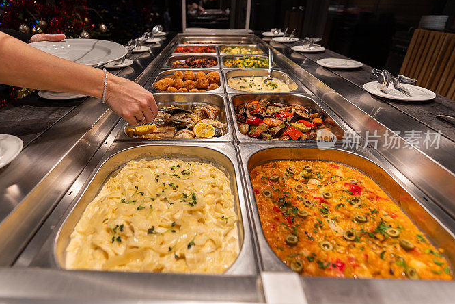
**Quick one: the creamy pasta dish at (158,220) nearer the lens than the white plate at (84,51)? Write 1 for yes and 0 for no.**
1

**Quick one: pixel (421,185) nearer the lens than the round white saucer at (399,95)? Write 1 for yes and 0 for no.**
1

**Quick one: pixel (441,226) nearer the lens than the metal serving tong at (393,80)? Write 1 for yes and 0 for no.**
1

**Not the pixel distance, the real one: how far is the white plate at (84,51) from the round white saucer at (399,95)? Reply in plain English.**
My estimate is 0.821 m.

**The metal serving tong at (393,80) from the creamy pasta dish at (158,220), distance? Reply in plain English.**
Estimated: 0.725 m.

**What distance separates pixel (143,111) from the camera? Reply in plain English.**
About 0.603 m from the camera.

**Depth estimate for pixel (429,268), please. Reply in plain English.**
Maybe 0.472 m.

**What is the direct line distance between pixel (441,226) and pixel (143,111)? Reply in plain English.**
Best guess: 0.575 m.

